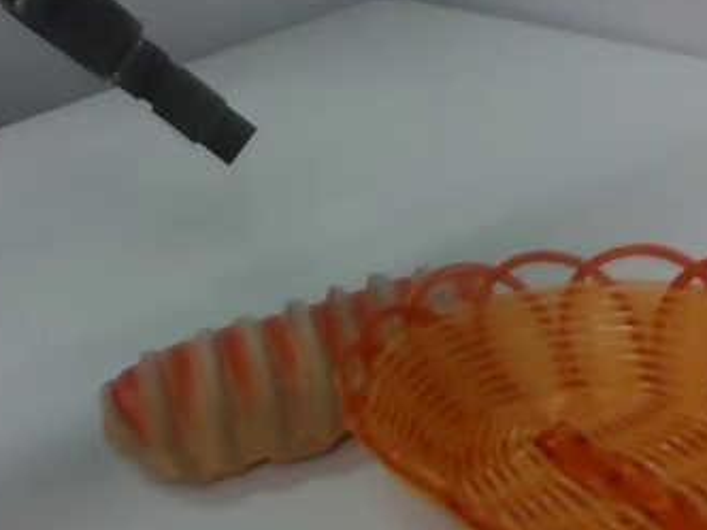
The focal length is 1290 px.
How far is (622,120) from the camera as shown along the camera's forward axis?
698 mm

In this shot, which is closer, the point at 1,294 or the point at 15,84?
the point at 1,294

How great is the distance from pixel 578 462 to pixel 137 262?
1.037 feet

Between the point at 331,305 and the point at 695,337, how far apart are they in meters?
0.125

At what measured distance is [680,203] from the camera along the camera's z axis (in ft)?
1.930

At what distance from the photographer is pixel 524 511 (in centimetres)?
38.3

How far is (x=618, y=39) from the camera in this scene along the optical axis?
32.35 inches

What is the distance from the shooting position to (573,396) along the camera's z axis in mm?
429

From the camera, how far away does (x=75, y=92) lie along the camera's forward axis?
96.6 centimetres

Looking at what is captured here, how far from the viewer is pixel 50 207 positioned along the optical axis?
0.761 m

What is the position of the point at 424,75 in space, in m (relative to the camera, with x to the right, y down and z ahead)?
(0.046, -0.122, 0.842)

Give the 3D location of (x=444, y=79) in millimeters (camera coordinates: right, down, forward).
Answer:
(57, -117, 830)

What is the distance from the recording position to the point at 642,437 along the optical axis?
15.99 inches

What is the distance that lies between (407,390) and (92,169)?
1.450 ft

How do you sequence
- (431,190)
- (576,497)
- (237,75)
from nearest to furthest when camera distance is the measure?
1. (576,497)
2. (431,190)
3. (237,75)

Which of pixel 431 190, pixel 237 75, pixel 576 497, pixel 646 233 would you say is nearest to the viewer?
pixel 576 497

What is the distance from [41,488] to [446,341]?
162 mm

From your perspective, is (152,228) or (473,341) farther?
(152,228)

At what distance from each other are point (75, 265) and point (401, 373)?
11.65 inches

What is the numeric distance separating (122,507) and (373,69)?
495 millimetres

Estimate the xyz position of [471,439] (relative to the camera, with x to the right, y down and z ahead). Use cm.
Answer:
(3.9, 5.7, 42.1)

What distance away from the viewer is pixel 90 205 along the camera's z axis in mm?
749

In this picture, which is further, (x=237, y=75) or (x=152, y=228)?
(x=237, y=75)
